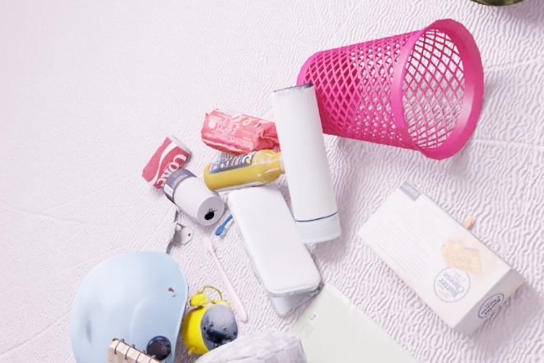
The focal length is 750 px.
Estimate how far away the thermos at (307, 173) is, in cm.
110.9
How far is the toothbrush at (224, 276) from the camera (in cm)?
125.1
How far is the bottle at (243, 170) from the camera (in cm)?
121.5
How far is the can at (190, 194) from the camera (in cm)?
131.9
